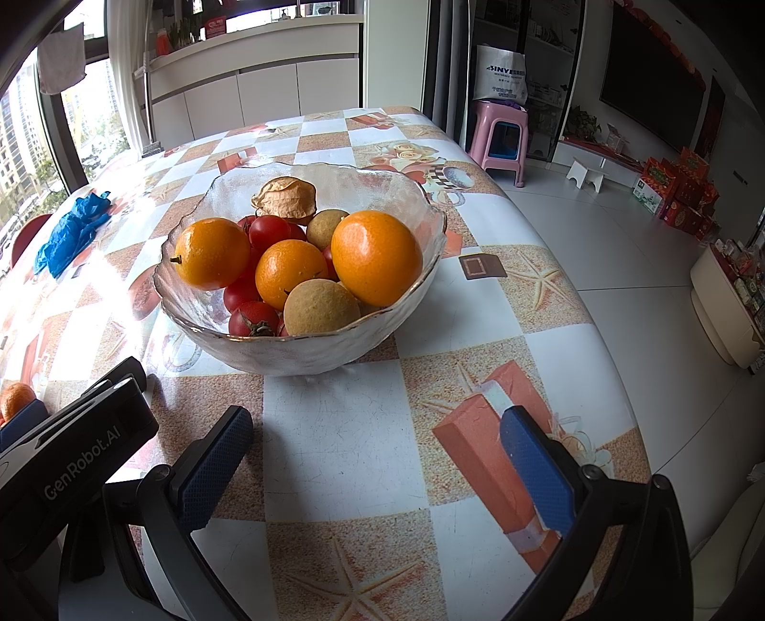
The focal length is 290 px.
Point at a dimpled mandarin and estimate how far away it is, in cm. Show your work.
Location: (376, 253)
Opposite edges: (344, 285), (404, 225)
Apparent span = sqrt((404 - 344)^2 + (285 - 225)^2) = 85 px
Physical span: about 3.0 cm
Distance from the camera = focal length * physical span / apparent span = 290 * 3.0 / 85 = 10.2 cm
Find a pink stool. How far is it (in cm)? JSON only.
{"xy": [490, 112], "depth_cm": 106.6}
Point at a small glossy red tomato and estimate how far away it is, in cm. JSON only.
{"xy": [253, 317], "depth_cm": 11.1}
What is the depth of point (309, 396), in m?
0.12
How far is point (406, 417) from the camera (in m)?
0.12
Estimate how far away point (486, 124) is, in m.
1.12
